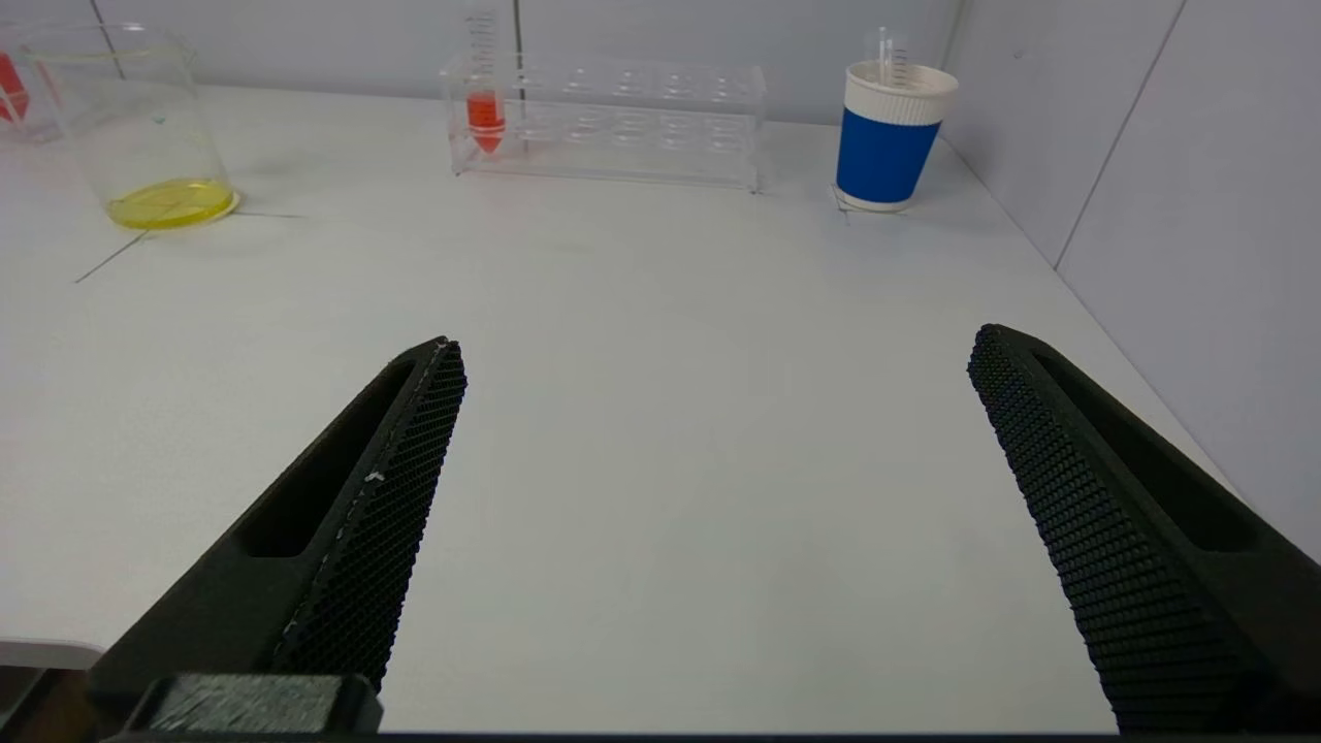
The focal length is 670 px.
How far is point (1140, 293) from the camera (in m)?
0.370
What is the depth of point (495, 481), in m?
0.281
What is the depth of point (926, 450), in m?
0.309
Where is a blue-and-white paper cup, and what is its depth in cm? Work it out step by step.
Pixel: (892, 115)
Edge pixels: (887, 210), (901, 88)
Size in the image = sqrt((901 - 887)**2 + (210 - 88)**2) = 123 px
True size ~ 8.8 cm
Distance = focal length * true size / size in the image = 670 * 8.8 / 123 = 47.9 cm
